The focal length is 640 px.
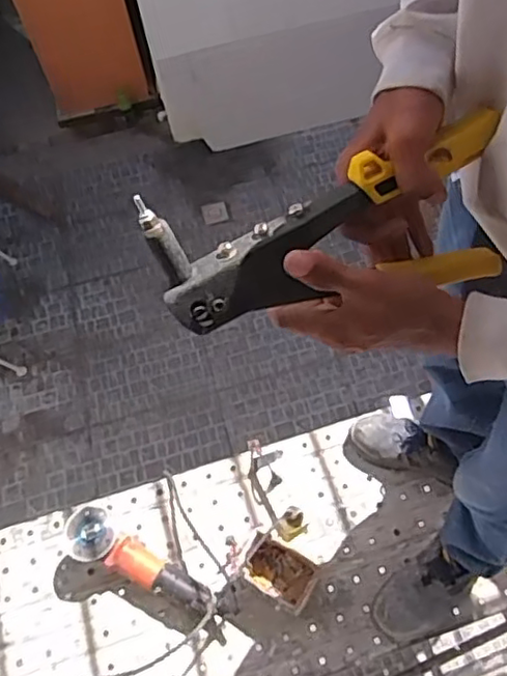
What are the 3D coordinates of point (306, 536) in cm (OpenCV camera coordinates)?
(10.2, 36.3, 123.4)

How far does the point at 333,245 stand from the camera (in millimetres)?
2620

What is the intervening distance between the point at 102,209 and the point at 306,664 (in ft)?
6.566

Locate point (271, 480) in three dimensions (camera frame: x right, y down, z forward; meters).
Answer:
(0.037, 0.266, 1.263)

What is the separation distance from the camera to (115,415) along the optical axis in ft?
7.432

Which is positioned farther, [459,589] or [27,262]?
[27,262]

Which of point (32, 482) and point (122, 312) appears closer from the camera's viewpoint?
point (32, 482)

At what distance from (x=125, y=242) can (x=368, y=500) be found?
1676 mm

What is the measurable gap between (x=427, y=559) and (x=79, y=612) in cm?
62.4

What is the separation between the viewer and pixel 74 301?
2493mm

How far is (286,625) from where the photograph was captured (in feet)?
3.898

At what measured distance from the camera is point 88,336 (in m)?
2.425

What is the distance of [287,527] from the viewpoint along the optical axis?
48.45 inches

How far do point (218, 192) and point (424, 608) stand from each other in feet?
6.317

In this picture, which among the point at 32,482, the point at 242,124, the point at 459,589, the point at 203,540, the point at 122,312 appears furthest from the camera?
the point at 242,124

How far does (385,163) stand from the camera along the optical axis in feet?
1.333

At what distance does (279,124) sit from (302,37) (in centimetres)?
39.6

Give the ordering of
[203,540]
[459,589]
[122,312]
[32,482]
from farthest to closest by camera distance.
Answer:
1. [122,312]
2. [32,482]
3. [203,540]
4. [459,589]

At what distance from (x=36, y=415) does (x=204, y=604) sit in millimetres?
1306

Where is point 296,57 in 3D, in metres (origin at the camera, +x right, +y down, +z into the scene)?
(0.175, -1.154, 2.531)

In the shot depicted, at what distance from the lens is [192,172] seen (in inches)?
108.24

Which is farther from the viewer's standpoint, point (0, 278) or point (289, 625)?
point (0, 278)

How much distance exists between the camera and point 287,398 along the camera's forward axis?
2261 millimetres
